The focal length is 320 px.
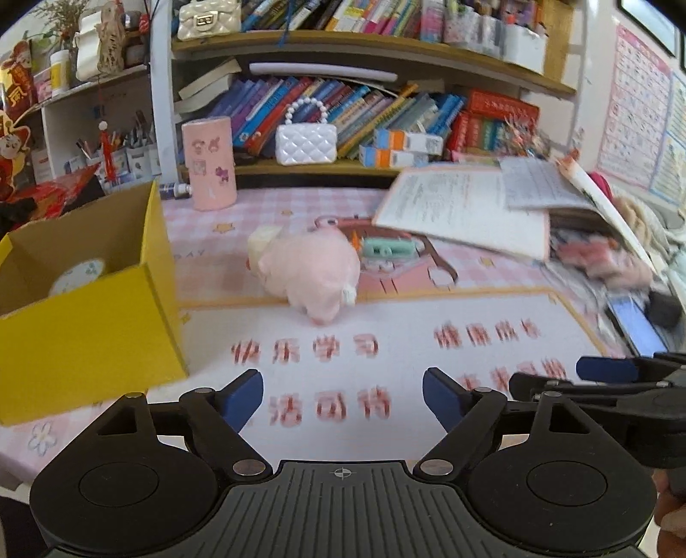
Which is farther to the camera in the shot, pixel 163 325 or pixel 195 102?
pixel 195 102

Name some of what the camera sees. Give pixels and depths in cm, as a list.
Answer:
- pink plush toy (311, 268): 29.1 cm
- pink cylinder (209, 163): 47.7 cm
- open yellow cardboard box (86, 309): 16.9 cm
- white quilted purse (305, 144): 60.0 cm

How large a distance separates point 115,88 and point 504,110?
1.118 metres

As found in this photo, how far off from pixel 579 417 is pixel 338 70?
0.695 meters

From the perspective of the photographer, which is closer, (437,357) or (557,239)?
(437,357)

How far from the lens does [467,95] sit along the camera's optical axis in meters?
0.637

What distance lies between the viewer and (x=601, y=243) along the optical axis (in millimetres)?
400

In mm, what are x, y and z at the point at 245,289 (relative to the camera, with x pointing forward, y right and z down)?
(360, -114, -9)

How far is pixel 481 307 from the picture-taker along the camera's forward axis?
359 mm

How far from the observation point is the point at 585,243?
43.3 centimetres

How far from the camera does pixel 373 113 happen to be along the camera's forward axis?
62.7cm

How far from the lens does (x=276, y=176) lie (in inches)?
25.75

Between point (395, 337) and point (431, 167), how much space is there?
1.458 ft

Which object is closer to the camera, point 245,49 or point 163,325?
point 163,325

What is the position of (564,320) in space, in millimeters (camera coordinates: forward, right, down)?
(346, 287, 32)

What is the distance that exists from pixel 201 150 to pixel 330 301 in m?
0.373

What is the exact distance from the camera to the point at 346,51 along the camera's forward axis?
21.86 inches

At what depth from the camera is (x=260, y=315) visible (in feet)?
1.070
